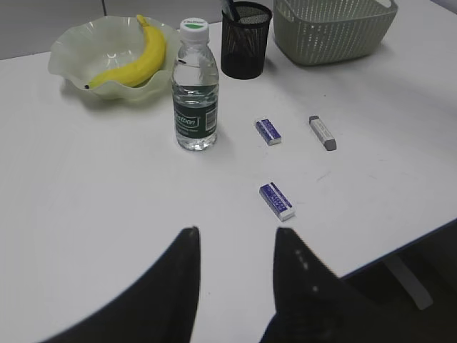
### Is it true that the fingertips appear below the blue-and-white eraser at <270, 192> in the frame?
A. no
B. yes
B. yes

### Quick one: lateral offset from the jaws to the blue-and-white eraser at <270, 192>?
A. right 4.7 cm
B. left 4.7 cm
A. right 4.7 cm

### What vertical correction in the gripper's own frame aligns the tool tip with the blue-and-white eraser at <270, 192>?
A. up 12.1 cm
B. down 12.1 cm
B. down 12.1 cm

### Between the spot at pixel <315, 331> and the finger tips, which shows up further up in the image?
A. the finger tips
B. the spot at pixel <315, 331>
A. the finger tips

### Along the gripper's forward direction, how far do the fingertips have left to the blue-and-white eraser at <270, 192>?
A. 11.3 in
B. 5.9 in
A. 11.3 in

